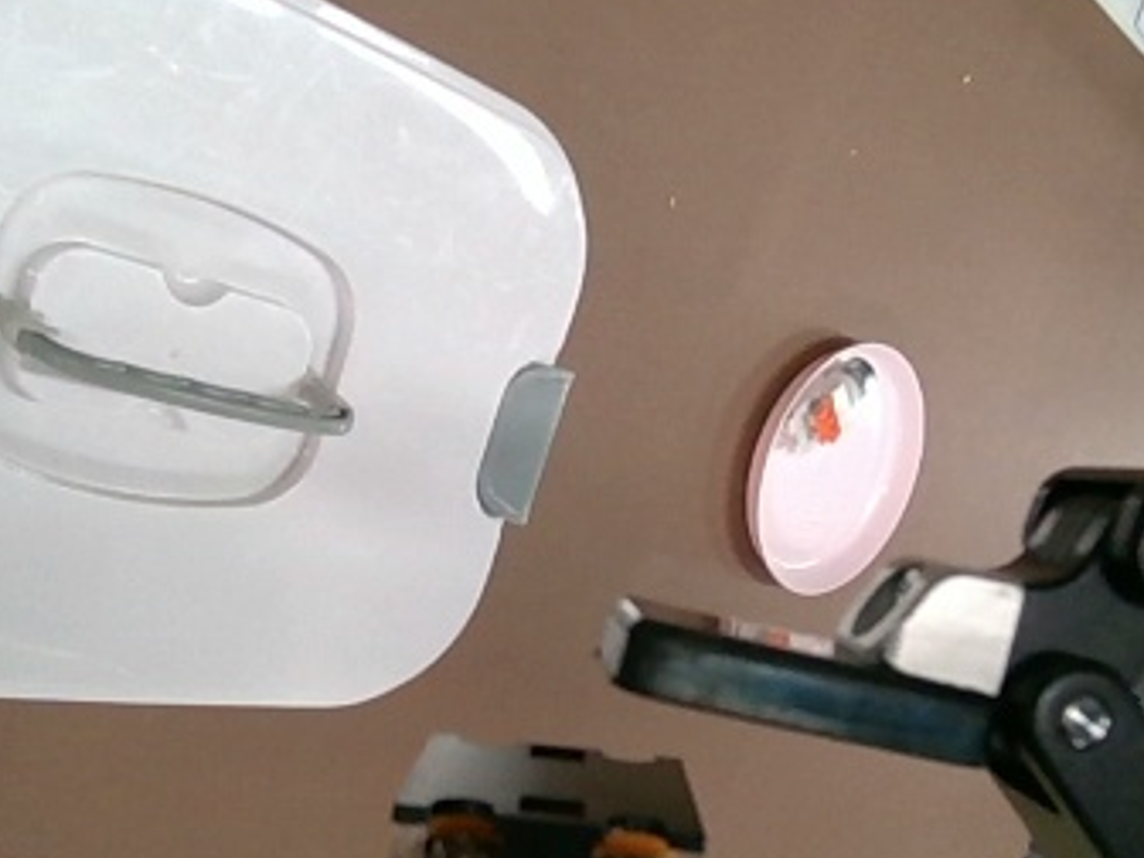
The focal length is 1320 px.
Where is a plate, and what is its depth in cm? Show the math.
Position in the image: (832, 474)
Opposite edges: (786, 588), (884, 344)
Size in pixels = sqrt((884 - 786)^2 + (588 - 344)^2) = 263 px
True size ≈ 18.3 cm
Depth = focal length * true size / size in pixels = 1320 * 18.3 / 263 = 91.8 cm
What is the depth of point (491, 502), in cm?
51.9
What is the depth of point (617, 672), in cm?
15.6
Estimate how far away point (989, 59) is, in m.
0.929
